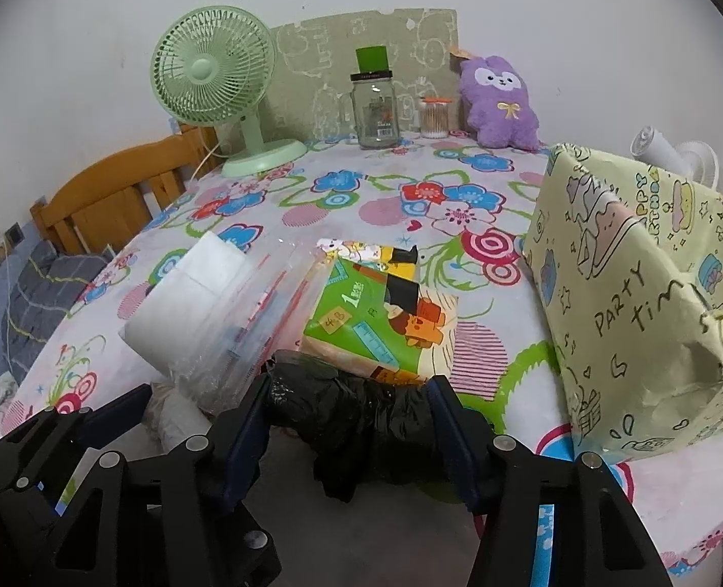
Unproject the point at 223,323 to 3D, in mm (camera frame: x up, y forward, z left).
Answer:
(-15, 149, 70)

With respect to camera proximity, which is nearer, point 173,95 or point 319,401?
point 319,401

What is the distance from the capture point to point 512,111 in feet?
1.412

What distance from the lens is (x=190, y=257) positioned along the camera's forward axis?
16.4cm

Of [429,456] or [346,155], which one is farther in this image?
[346,155]

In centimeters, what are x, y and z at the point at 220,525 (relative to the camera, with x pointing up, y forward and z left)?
(-5.7, 5.6, 3.4)

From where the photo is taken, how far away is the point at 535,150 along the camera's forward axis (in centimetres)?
46.0

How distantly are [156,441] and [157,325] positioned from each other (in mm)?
71

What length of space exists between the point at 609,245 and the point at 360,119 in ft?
1.572

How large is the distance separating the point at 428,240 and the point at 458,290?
68 millimetres

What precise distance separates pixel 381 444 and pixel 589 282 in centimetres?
10.9

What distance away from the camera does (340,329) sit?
0.140 metres

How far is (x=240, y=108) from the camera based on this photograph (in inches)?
16.41

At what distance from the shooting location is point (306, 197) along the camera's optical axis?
0.368 metres

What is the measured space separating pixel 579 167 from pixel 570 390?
10.9 cm

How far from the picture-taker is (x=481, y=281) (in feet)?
0.701

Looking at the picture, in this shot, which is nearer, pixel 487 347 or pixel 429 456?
pixel 429 456

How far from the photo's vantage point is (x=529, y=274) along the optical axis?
0.212 m

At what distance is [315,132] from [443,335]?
2.027 ft

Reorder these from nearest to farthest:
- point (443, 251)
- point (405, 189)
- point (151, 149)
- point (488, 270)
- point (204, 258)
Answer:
point (204, 258) < point (488, 270) < point (443, 251) < point (405, 189) < point (151, 149)

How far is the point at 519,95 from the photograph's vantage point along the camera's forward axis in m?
0.430

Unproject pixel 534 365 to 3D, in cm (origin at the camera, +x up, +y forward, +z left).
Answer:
(-4.0, 15.4, -9.8)

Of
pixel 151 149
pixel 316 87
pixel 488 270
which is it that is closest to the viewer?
pixel 488 270
